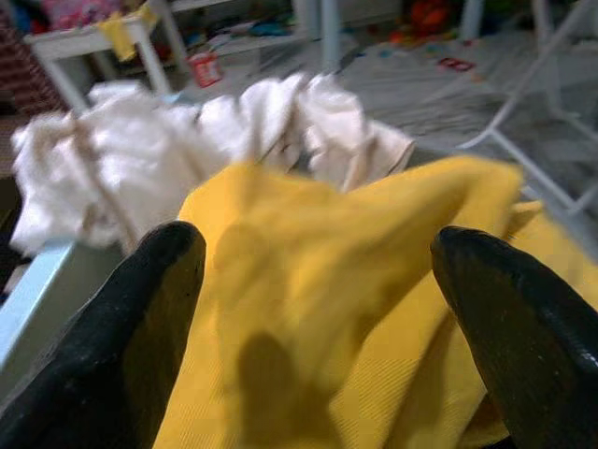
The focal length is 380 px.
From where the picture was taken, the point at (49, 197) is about 245 mm away.
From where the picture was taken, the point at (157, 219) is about 264 mm away.
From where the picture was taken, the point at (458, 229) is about 97 mm away.
